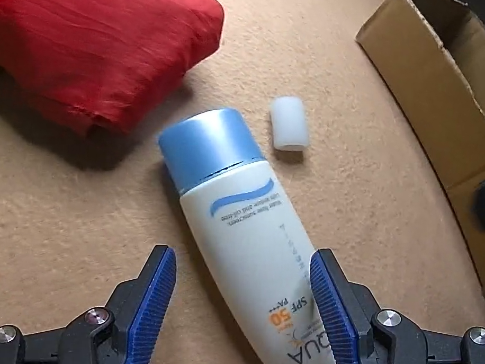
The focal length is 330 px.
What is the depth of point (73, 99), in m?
0.13
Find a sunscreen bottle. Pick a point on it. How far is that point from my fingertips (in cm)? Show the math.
Where the fingertips would meet: pixel (243, 252), depth ~ 13.1 cm
Sunscreen bottle: pixel (242, 230), depth ~ 12.3 cm
Forward = object depth - fingertip depth = 12.3 - 13.1 = -0.8 cm
Right of the fingertips ~ 0.0 cm
Down from the fingertips ~ -1.1 cm
Straight-line distance = sqrt(forward**2 + right**2 + down**2) = sqrt((-0.8)**2 + 0.0**2 + (-1.1)**2) = 1.4 cm
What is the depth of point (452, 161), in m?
0.20
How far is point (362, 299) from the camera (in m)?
0.09
